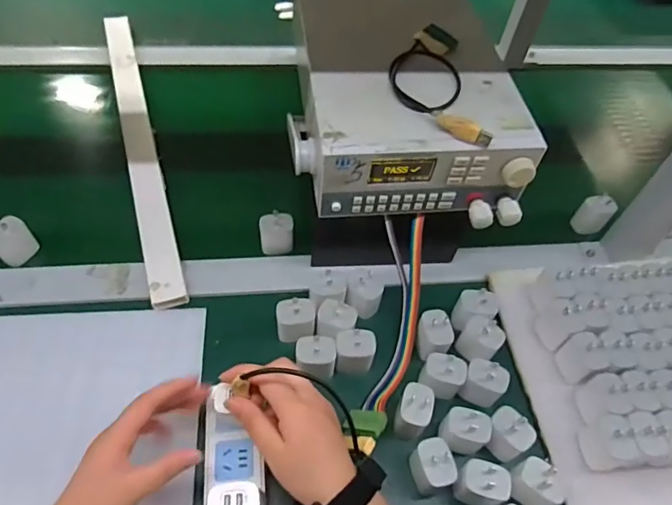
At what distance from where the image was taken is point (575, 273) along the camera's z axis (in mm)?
548

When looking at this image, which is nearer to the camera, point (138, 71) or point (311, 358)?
point (311, 358)

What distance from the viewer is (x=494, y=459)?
1.630ft

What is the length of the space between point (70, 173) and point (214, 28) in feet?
1.734

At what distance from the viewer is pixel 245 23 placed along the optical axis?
4.219ft

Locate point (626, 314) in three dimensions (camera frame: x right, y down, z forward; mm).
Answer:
(309, 66, 525)

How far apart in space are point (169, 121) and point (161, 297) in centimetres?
37.5

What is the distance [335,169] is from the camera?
0.455 m

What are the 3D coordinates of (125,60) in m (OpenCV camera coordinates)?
(-0.338, -0.308, 0.793)

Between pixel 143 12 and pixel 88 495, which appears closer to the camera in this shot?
pixel 88 495

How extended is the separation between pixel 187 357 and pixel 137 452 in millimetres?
110

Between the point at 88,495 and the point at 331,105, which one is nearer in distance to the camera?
the point at 88,495

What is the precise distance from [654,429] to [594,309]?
0.128 metres

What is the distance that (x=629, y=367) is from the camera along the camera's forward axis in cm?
49.9

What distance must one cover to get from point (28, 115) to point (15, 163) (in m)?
0.106

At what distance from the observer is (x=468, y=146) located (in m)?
0.457

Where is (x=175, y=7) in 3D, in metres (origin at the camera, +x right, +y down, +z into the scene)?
(-0.402, -0.612, 1.236)

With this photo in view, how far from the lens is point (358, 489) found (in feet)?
1.300

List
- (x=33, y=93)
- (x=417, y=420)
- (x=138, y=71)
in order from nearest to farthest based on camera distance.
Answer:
(x=417, y=420), (x=138, y=71), (x=33, y=93)

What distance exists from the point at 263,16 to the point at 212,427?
111.6 centimetres

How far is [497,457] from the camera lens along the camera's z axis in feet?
1.622

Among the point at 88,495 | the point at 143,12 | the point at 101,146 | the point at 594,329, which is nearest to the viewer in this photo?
the point at 88,495

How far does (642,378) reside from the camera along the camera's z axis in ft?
1.587
